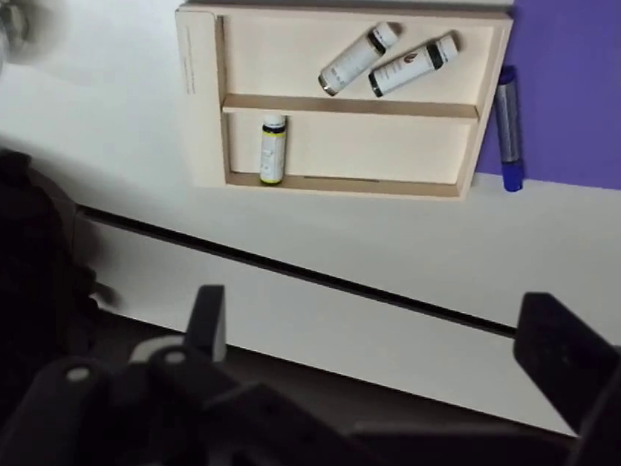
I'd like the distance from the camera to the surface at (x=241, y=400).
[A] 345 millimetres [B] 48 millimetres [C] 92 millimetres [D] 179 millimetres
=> C
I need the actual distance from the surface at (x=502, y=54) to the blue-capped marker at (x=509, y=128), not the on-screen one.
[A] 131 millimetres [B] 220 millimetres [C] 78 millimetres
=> C
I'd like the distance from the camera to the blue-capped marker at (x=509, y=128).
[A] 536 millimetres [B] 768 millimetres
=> A
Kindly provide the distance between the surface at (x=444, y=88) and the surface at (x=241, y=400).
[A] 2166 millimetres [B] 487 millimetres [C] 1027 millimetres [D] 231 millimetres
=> B
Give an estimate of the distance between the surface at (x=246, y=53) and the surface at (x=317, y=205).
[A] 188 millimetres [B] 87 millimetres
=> A
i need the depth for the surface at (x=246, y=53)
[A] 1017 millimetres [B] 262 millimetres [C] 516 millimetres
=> C
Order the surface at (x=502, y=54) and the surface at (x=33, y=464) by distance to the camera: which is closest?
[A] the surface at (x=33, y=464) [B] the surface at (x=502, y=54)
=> A
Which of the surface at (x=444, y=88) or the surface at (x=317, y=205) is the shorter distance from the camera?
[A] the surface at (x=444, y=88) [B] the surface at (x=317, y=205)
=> A
